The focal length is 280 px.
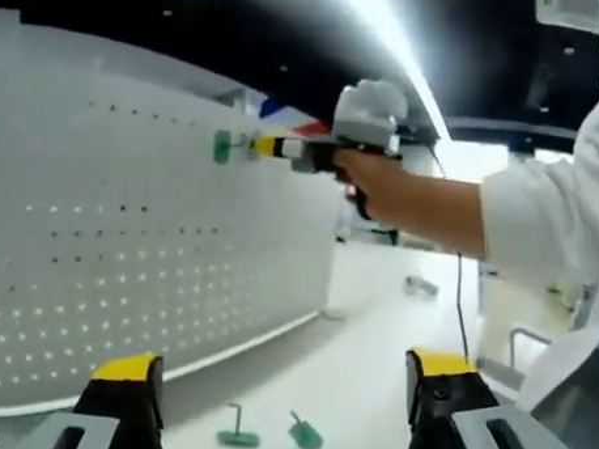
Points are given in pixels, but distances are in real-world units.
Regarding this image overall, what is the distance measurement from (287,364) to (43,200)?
395 millimetres

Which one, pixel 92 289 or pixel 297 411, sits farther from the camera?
pixel 297 411

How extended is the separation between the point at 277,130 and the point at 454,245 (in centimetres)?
31.6

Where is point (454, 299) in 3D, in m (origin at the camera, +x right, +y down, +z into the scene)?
(0.509, 0.240, 0.783)

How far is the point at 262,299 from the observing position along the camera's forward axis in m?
0.452

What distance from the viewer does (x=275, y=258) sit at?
1.528 ft

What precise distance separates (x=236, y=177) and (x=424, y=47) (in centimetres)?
310.0

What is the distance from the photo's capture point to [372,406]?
302mm

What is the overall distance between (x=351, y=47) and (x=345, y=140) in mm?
3074

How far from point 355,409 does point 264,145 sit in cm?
36.1

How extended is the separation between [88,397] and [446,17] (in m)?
3.059

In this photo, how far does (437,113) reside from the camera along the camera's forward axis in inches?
146.92

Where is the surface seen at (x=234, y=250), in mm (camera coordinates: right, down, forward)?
(-92, 37, 388)

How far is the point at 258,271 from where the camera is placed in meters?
0.436

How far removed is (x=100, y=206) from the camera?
0.224m

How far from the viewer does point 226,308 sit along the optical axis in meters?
0.386

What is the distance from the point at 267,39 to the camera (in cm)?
248.5

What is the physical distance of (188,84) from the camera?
2.701 meters

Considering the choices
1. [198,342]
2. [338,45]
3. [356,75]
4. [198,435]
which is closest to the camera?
[198,435]

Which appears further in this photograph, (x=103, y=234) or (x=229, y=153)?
(x=229, y=153)

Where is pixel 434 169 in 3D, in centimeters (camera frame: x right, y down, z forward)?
(254.4, -102.0, 470.1)

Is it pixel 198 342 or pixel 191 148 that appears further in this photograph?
pixel 198 342

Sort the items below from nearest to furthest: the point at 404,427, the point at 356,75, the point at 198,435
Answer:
the point at 198,435
the point at 404,427
the point at 356,75
